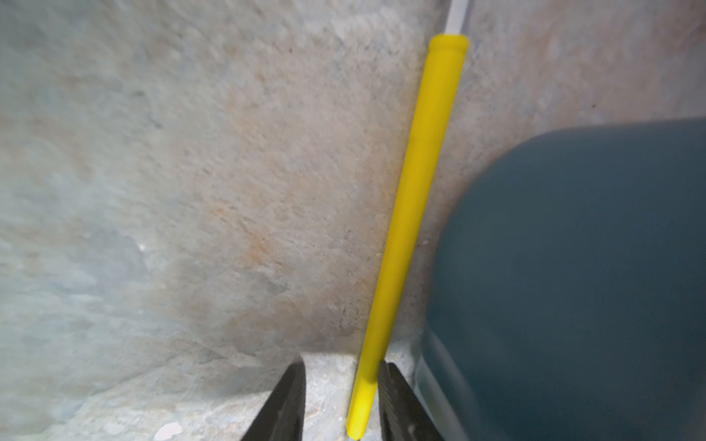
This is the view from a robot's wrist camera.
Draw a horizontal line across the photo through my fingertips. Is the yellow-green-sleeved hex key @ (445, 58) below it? no
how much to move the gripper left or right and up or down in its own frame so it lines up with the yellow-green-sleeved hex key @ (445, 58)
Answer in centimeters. 2.3cm to the right; 9.5cm up
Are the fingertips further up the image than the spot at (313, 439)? yes
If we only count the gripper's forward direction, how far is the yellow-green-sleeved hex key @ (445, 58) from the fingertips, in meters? around 0.006m
